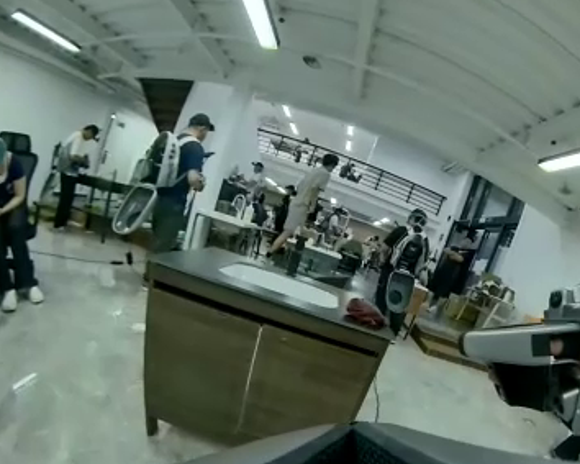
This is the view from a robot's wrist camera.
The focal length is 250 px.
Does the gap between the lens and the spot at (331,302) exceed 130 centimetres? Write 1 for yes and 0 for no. 0
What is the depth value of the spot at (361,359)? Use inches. 26.2 inches, roughly.
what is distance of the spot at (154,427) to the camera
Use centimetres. It's about 82.4 centimetres away.
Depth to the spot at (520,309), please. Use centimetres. Roughly 293.4 centimetres from the viewpoint.
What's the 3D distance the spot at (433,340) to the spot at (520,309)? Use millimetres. ~1990 millimetres
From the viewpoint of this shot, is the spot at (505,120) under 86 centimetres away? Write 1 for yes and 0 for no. 0
